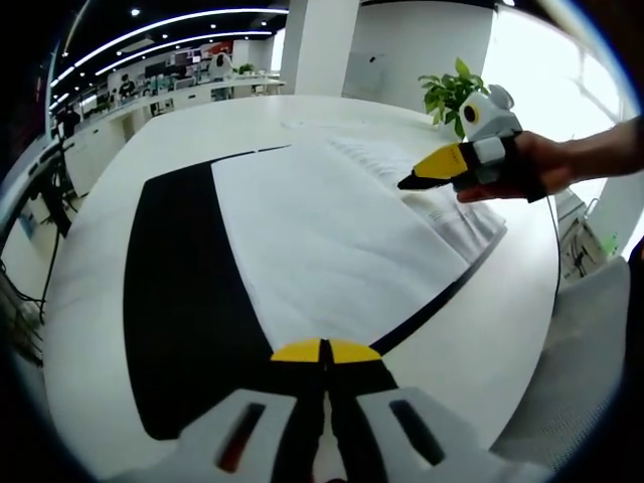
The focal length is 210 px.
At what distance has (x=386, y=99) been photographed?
2444 millimetres

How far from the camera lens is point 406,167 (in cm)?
31.6

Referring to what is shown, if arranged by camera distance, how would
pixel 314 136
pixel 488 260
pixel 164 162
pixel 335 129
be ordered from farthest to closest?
pixel 335 129
pixel 314 136
pixel 164 162
pixel 488 260

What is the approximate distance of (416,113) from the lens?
113.1cm

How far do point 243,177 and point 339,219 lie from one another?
13.4cm

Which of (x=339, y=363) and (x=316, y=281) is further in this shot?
(x=316, y=281)

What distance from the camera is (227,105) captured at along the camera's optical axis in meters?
0.61

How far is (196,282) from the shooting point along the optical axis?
0.14m

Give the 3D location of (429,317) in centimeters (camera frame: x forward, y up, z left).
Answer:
(14.3, -5.8, -8.1)

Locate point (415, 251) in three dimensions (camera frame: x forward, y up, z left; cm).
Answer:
(18.2, -0.8, -8.3)

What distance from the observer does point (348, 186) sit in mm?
242

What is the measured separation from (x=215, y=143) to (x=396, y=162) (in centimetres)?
32.6

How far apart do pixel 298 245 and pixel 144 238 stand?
15.9 centimetres

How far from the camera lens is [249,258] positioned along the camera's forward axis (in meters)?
0.16

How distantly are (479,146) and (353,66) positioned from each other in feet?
12.08

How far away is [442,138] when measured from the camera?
656 millimetres

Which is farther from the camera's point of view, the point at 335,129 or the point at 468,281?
the point at 335,129

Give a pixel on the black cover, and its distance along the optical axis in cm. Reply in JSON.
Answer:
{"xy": [176, 292], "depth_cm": 12.7}
